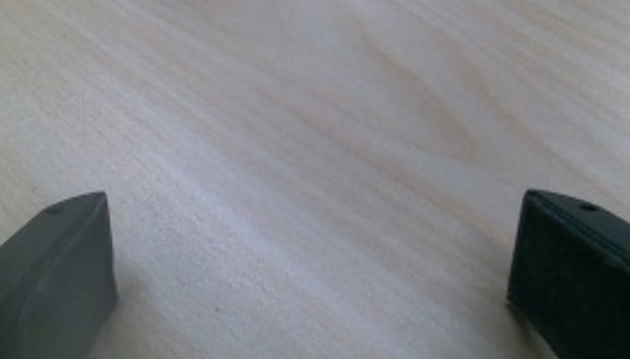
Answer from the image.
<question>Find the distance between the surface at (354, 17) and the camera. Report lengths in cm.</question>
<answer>Its depth is about 14 cm.</answer>
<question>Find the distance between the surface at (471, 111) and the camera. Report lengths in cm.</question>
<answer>Its depth is about 13 cm.</answer>
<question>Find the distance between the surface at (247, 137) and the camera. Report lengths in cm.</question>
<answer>Its depth is about 12 cm.</answer>
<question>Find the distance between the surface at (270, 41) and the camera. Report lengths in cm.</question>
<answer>Its depth is about 13 cm.</answer>
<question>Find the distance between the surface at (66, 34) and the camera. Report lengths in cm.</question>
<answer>Its depth is about 13 cm.</answer>
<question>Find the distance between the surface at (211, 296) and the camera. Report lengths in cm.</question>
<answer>Its depth is about 10 cm.</answer>
